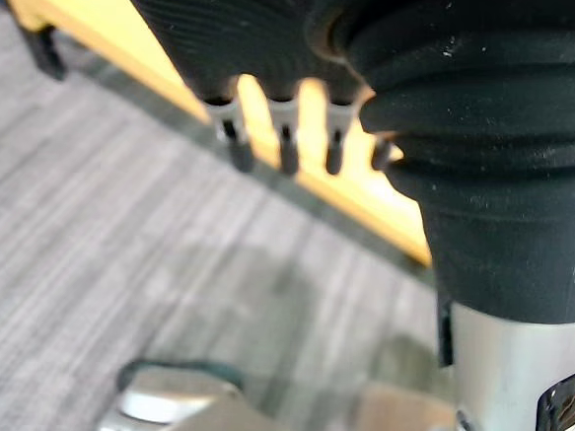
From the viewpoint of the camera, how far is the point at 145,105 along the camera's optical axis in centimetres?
64.2

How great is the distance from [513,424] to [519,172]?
0.075 meters

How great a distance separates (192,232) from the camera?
579 millimetres

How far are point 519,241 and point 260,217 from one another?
1.916 feet

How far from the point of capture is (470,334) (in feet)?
0.253

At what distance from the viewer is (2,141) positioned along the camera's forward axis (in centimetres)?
53.4

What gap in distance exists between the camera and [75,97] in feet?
1.977

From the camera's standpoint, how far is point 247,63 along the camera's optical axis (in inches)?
3.58

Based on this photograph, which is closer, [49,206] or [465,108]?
[465,108]

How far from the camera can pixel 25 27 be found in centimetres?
53.8

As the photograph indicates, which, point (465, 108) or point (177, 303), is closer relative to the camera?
point (465, 108)

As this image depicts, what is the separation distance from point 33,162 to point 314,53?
64.1 cm

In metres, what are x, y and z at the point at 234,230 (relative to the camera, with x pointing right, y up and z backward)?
(-0.107, -0.031, -0.606)

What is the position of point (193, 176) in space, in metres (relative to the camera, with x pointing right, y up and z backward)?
(-0.191, 0.080, -0.620)

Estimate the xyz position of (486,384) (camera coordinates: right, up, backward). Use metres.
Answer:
(0.056, -0.047, -0.078)

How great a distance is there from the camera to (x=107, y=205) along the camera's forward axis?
21.64 inches

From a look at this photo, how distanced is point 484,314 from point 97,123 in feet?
2.296

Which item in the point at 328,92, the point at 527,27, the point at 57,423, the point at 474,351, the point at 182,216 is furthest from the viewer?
the point at 182,216

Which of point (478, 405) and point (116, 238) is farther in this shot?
point (116, 238)

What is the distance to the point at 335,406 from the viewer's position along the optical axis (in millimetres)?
543

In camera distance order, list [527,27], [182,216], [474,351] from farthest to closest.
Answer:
[182,216]
[474,351]
[527,27]

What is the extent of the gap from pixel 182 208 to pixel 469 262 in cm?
57.7

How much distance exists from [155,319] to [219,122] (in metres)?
0.476
